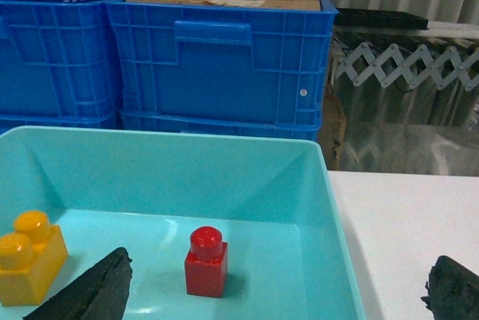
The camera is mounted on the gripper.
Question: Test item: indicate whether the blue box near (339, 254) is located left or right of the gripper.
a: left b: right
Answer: b

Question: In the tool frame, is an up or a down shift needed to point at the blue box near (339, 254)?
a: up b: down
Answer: b

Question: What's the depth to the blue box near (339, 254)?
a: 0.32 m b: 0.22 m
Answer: b

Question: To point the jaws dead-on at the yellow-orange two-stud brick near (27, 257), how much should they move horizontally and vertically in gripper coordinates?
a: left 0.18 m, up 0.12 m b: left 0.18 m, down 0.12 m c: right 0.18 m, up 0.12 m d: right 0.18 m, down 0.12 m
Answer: b

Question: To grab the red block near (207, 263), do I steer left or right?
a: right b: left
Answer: b

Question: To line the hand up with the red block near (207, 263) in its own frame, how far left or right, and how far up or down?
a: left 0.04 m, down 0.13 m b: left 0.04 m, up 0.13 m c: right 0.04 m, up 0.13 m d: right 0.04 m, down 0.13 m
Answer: a

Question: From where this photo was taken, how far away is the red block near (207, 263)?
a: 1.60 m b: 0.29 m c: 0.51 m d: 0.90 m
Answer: b

